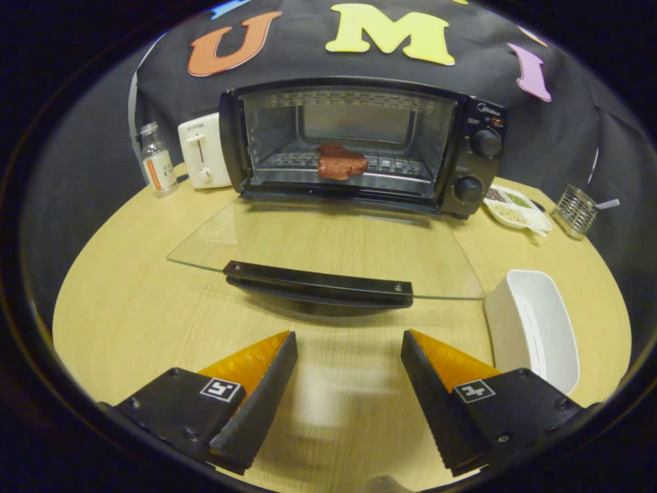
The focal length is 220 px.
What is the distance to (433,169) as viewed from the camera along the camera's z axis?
25.2 cm

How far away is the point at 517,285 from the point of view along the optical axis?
155 mm

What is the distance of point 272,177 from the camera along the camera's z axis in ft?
0.959

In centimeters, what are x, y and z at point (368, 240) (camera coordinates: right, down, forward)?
(4.5, -0.8, 24.6)

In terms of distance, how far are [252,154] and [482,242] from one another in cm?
34.3

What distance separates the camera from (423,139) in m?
0.302

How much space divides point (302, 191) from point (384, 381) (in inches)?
10.17

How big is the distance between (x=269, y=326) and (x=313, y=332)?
1.42 inches

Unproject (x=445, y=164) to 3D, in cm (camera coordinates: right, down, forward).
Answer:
(13.6, -11.3, 21.7)

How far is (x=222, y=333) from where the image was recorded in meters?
0.151

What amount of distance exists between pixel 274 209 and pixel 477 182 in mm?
272

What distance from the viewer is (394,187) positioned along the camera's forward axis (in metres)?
0.273

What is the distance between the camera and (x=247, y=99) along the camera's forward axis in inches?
7.90

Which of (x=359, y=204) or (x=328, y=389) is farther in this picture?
(x=359, y=204)

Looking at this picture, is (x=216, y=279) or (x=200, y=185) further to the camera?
(x=200, y=185)

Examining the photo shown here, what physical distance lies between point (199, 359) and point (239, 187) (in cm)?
25.4

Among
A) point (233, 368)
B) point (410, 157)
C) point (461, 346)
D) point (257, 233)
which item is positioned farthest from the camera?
point (410, 157)

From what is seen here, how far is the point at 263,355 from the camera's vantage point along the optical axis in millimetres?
111

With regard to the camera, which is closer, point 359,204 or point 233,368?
point 233,368

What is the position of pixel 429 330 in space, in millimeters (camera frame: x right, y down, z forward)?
(80, 78, 152)

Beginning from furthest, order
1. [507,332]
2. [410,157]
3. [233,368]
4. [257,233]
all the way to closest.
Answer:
[410,157] → [257,233] → [507,332] → [233,368]

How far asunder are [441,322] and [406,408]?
0.293ft

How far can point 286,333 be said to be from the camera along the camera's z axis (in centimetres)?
14.1
